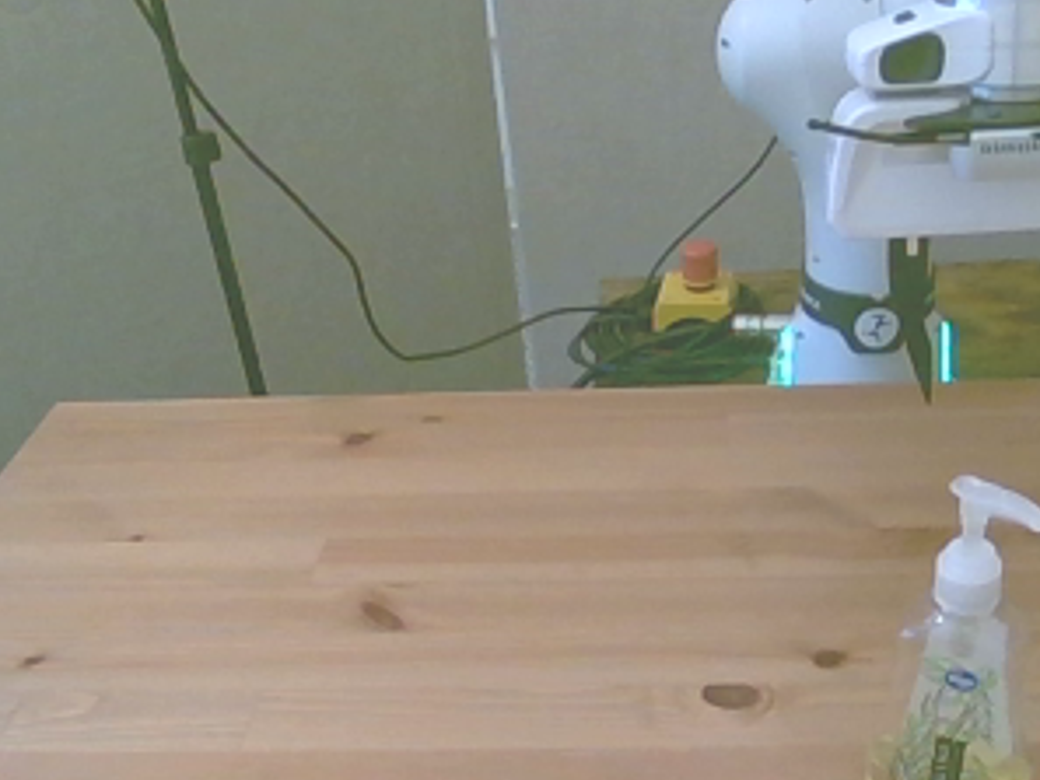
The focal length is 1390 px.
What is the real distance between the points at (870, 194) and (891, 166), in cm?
1.7
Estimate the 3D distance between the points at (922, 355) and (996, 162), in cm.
11.2
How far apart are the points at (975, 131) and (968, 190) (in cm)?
3.0
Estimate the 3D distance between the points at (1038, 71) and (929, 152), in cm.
6.9
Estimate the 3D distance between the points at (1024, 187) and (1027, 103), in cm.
4.7
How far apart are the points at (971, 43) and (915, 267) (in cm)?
12.4
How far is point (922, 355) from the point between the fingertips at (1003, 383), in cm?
5.4
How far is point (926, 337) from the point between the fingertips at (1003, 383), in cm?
5.8
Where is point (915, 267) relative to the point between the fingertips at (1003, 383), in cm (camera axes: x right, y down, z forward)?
-5.7, -5.9, -4.2
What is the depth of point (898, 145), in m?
0.710
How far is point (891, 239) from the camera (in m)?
0.738
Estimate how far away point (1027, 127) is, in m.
0.705
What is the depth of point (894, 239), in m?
0.737
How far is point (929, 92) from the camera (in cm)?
68.1
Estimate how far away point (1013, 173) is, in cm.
71.3
